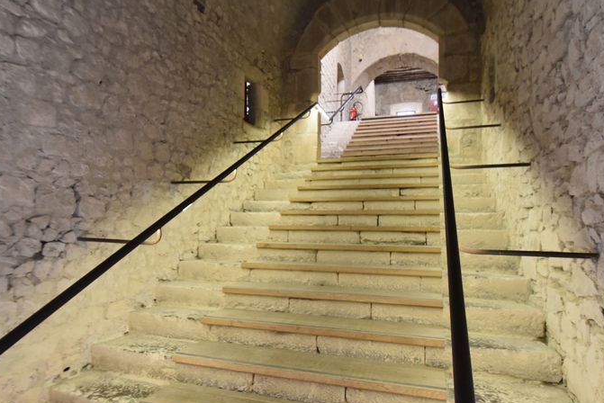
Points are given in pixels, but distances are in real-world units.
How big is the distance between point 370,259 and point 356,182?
53.6 inches

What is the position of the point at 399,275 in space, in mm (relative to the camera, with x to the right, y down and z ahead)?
(626, 489, 2539)

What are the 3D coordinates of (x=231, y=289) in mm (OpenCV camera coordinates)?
(-495, 604, 2578)

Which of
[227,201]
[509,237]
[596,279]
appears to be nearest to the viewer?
[596,279]

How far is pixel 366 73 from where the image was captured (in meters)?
10.6

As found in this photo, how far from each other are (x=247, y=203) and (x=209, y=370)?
2.22 meters

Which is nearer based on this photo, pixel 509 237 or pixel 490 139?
pixel 509 237

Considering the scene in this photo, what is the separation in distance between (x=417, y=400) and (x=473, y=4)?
4.66m

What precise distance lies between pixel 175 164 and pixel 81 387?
167 cm

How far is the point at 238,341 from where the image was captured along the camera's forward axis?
2242 millimetres

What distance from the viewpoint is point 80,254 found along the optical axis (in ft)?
6.90

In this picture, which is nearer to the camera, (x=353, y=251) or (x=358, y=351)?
(x=358, y=351)

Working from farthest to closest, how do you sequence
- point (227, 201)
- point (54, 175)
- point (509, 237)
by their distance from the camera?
point (227, 201), point (509, 237), point (54, 175)

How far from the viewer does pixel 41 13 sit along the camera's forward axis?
188 centimetres

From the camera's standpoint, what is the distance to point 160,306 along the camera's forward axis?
2.66 metres

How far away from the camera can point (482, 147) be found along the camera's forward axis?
4.31 meters

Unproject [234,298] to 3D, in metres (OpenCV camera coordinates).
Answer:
(-0.48, 0.66, 2.57)

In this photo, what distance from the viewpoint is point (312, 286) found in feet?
8.56

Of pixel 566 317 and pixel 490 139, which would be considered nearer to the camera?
pixel 566 317

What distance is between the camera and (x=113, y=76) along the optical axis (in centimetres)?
237

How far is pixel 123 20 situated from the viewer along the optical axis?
245 centimetres

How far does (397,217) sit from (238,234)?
142 cm

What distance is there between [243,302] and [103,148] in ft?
4.43
